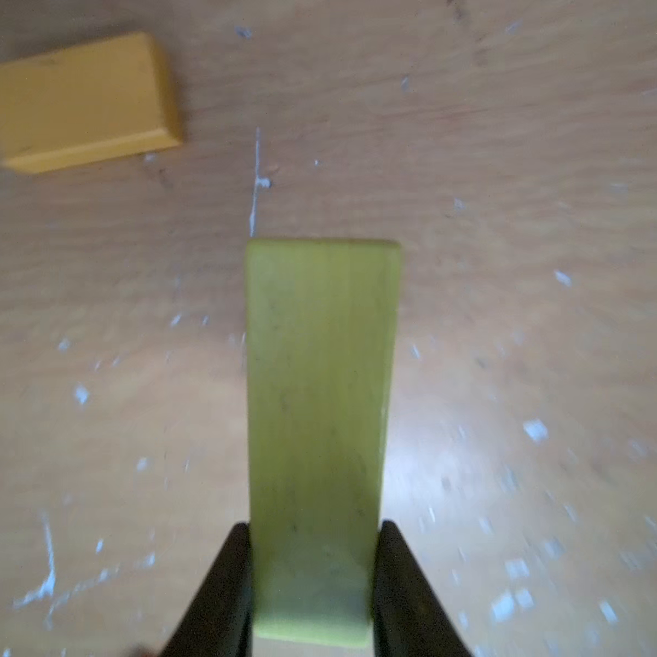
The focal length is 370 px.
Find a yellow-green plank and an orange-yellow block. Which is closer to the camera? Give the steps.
Yellow-green plank: pixel (304, 598), depth ≈ 8.3 cm
Orange-yellow block: pixel (81, 103), depth ≈ 11.7 cm
Depths: 8.3 < 11.7
Closer: yellow-green plank
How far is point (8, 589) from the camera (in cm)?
17.7
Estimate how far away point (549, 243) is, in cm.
13.0
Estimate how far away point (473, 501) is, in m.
0.154
